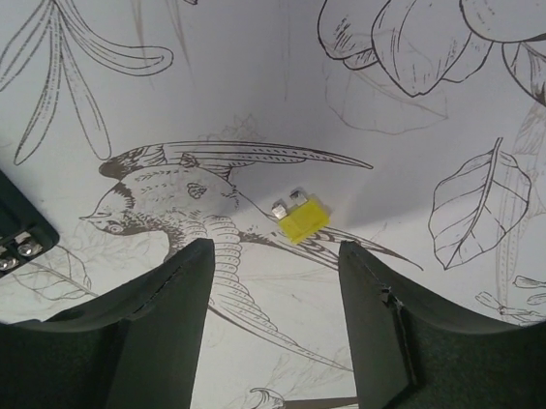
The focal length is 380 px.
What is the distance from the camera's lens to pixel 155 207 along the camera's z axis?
0.536 feet

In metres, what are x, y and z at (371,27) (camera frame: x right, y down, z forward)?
(0.034, -0.061, 0.129)

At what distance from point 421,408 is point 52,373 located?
0.061m

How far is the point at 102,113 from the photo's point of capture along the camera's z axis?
148 mm

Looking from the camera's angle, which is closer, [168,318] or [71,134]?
[168,318]

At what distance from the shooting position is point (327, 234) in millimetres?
164

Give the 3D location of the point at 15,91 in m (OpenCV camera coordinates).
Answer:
(-0.098, -0.043, 0.146)

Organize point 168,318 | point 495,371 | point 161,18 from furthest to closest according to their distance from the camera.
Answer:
1. point 161,18
2. point 168,318
3. point 495,371

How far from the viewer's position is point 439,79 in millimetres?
135

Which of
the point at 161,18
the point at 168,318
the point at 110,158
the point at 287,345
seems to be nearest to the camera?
the point at 168,318

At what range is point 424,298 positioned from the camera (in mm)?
88

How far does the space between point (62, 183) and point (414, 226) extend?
0.150 meters

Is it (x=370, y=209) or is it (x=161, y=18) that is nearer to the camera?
(x=161, y=18)

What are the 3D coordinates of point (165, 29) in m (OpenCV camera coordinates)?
(-0.038, -0.062, 0.133)

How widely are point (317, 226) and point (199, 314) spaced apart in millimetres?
61

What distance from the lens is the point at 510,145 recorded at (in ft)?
0.470

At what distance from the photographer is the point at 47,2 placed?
0.132 meters

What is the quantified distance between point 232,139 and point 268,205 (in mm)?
31

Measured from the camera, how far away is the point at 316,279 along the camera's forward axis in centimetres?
17.4

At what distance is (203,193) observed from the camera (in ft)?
0.523

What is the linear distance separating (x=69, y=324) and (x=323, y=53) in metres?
0.114

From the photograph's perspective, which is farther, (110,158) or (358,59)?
(110,158)

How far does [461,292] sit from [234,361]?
0.386ft
